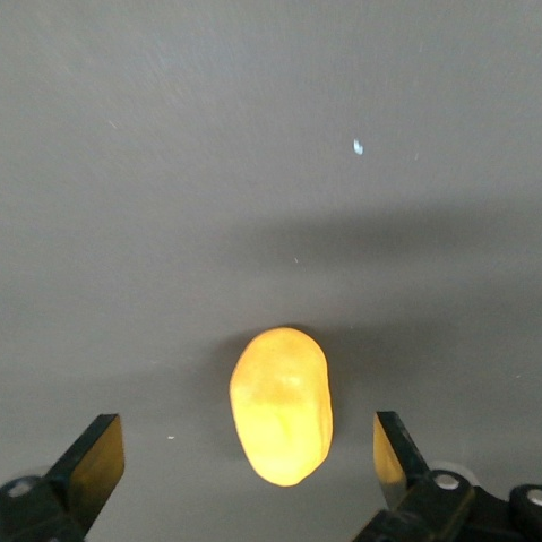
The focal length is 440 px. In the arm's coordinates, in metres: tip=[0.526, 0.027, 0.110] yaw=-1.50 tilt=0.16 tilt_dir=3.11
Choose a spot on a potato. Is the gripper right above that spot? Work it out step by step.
Potato: pixel (282, 405)
Spot straight below the gripper: (261, 351)
Error right in the image: about 0.011 m
Error up in the image: about -0.024 m
Image right, in the arm's axes = (cos(yaw), sin(yaw)) = (cos(-1.50), sin(-1.50)) = (0.071, -0.997)
Image up, in the arm's axes = (-sin(yaw), cos(yaw)) = (0.997, 0.071)
Move = error right * image right + error up * image up = 0.011 * (0.071, -0.997) + (-0.024) * (0.997, 0.071) = (-0.023, -0.013) m
Goal = tip + move = (0.526, 0.027) + (-0.023, -0.013) = (0.503, 0.014) m
Distance to move = sqrt((-0.023)^2 + (-0.013)^2) = 0.026 m
Lined up (within 0.02 m)? 0.026 >= 0.02, so no
